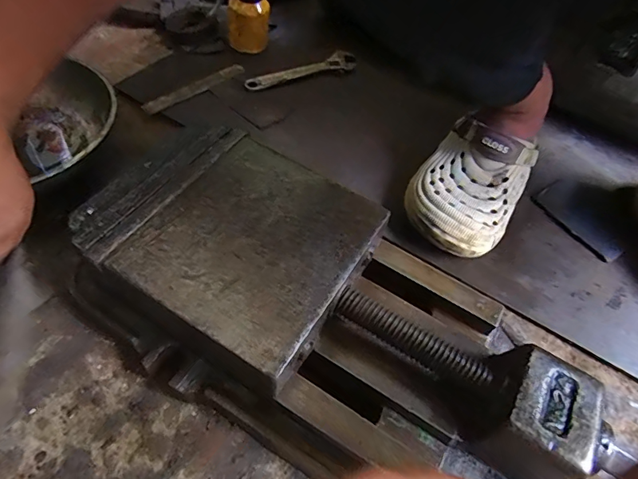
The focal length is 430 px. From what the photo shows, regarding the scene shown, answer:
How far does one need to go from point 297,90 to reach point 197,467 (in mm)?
506

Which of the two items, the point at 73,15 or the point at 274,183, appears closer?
the point at 73,15

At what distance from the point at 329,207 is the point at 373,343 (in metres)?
0.120

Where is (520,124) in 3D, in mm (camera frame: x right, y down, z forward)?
(223, -128, 471)

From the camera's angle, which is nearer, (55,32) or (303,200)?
(55,32)

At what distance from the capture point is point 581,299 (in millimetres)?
479

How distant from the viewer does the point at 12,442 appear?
34.5cm

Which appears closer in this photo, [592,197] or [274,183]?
[274,183]

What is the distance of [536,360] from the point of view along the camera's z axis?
29.8 centimetres

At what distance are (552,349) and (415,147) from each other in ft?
1.040

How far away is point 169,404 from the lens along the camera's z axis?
373 mm

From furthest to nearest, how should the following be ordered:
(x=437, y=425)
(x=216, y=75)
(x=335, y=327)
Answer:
(x=216, y=75), (x=335, y=327), (x=437, y=425)

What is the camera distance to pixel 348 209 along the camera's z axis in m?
0.369

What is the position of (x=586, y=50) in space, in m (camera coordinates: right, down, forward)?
(0.406, -0.286, 0.645)

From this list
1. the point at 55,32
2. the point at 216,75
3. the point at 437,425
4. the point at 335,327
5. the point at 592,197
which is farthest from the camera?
the point at 216,75

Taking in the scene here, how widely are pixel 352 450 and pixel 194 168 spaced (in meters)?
0.261

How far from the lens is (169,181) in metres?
0.365

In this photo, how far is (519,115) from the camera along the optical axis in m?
0.464

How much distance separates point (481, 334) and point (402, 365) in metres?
0.092

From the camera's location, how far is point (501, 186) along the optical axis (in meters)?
0.478

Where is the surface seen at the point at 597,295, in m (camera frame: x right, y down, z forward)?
(0.318, 0.064, 0.485)

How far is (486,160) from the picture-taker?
48.2 centimetres

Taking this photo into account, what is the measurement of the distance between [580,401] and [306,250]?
0.713 feet
